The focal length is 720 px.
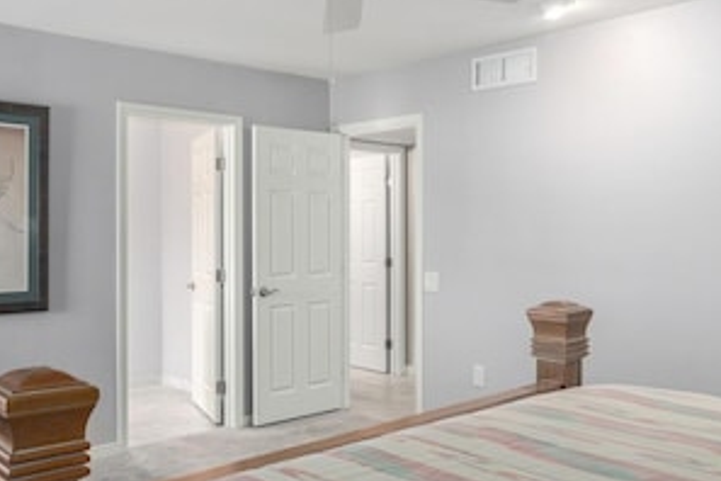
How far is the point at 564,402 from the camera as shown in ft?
7.36

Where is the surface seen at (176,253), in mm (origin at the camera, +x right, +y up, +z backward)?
(-1560, -109, -5922)

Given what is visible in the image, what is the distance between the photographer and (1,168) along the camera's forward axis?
12.2 feet

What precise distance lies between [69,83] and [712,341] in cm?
366

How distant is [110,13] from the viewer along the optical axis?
3592mm

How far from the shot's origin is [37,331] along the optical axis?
3896 mm

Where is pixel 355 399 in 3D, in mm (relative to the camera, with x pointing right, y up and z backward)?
(-52, -1220, -5534)

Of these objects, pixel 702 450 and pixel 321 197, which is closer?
pixel 702 450

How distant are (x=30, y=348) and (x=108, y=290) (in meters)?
0.54

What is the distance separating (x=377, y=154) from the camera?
21.0 ft

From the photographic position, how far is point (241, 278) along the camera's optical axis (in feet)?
15.5

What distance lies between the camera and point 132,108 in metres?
4.27

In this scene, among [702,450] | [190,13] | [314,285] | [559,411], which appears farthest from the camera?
[314,285]

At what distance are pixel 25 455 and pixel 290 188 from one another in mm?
3806

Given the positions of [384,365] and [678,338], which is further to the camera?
[384,365]

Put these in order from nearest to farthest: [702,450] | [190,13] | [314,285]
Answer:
[702,450] < [190,13] < [314,285]

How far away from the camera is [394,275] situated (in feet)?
21.2

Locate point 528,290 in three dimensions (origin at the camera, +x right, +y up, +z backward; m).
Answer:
(0.97, -0.29, -4.25)

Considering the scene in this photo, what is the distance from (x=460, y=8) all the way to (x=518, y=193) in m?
1.19

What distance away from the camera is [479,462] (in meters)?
1.65

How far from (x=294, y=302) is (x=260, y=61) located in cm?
164

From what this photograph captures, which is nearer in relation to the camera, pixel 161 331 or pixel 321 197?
pixel 321 197

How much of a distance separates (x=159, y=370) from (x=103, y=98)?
2.73 m
